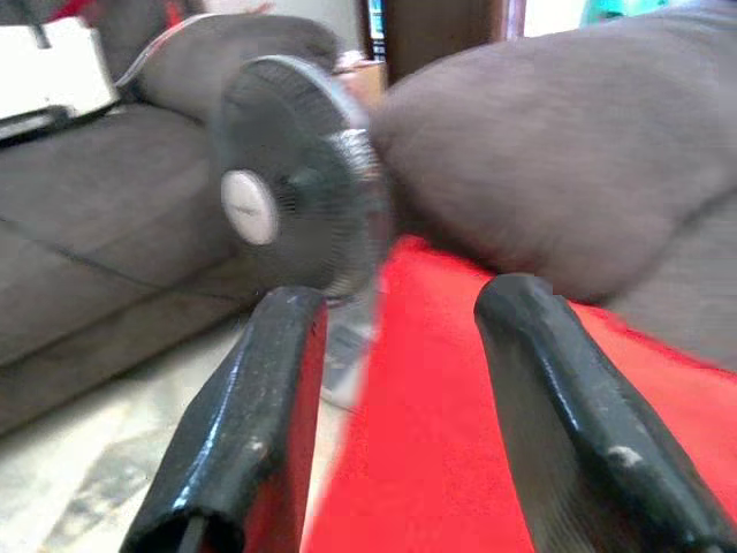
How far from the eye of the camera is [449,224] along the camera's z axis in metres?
0.390

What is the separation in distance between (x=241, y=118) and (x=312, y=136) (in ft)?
0.377

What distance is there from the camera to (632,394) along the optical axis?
6.2 centimetres

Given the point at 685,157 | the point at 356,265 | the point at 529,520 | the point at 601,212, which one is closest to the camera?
the point at 529,520

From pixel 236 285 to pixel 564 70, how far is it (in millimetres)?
671

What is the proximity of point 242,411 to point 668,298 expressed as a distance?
390 mm

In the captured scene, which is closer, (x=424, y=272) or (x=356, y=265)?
(x=424, y=272)

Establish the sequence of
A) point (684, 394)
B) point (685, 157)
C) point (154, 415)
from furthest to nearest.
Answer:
1. point (154, 415)
2. point (685, 157)
3. point (684, 394)

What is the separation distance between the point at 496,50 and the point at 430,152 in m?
0.154

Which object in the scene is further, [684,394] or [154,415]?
[154,415]

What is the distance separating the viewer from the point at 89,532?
26.91 inches

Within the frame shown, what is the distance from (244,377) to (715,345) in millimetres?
363

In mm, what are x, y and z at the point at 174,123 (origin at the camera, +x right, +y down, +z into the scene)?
(-347, -267, 819)

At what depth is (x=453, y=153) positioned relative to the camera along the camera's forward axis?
369 millimetres

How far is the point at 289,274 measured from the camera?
648 millimetres

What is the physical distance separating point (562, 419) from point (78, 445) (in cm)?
96.0

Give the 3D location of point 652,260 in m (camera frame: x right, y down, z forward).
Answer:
(0.232, -0.012, 0.381)

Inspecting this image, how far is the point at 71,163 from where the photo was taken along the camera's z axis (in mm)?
727

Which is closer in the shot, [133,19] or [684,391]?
[684,391]

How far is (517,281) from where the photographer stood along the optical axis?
9.5 cm

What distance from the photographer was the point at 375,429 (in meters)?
0.374

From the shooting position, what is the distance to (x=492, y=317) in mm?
93

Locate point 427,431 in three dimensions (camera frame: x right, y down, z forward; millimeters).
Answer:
(41, 112, 335)
